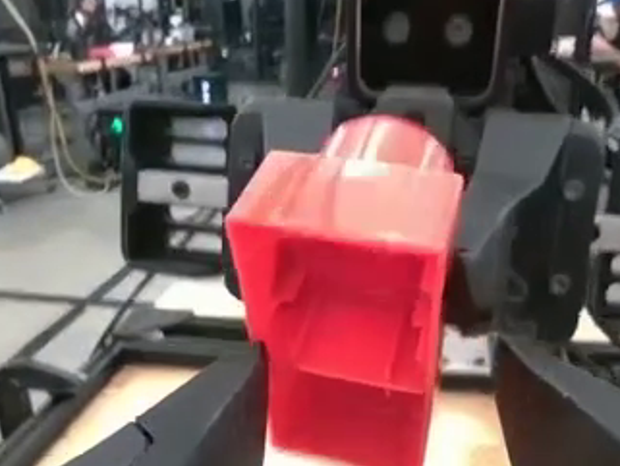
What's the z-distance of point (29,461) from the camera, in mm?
443 mm
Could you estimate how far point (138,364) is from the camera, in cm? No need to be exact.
57 cm
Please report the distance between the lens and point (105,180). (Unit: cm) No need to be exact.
451 cm
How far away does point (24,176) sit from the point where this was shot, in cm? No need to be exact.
396 cm
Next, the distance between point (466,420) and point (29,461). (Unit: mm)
323 mm
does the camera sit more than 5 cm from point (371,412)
yep
